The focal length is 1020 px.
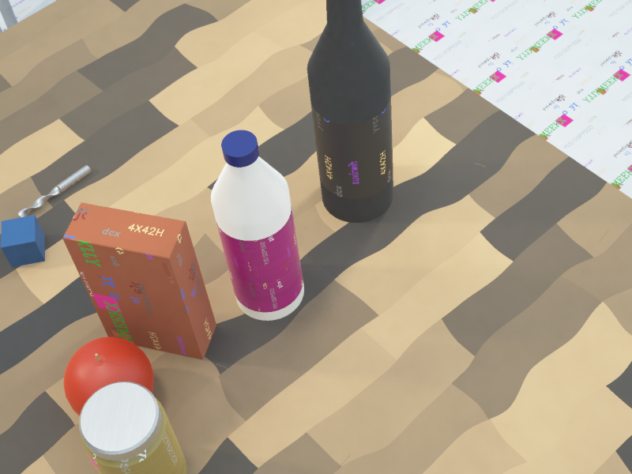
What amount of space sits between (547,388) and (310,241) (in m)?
0.281

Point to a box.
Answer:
(142, 278)

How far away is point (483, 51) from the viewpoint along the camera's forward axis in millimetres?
2256

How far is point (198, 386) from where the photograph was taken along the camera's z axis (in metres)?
0.958

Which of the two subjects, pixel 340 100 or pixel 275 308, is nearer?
pixel 340 100

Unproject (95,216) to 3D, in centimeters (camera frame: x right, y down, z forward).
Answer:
(-18.9, -1.7, 87.3)

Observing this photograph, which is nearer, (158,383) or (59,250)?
(158,383)

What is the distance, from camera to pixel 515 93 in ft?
7.130

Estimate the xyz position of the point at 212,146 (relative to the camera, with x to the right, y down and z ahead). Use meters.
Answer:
(-0.115, -0.101, 1.139)

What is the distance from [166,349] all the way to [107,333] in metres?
0.060

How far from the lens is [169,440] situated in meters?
0.838

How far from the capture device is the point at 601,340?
954 millimetres

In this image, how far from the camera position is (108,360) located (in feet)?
2.943

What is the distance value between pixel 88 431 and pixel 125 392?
4.3 centimetres

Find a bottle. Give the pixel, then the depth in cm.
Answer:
[257, 231], 88.1 cm

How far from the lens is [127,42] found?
4.114 feet

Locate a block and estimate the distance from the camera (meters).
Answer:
(23, 241), 1.035 meters

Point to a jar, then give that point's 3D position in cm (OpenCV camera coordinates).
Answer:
(129, 432), at (-14.7, 15.4, 80.4)

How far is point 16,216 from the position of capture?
1101 mm

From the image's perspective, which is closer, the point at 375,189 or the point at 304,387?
the point at 304,387

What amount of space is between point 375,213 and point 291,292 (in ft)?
0.454
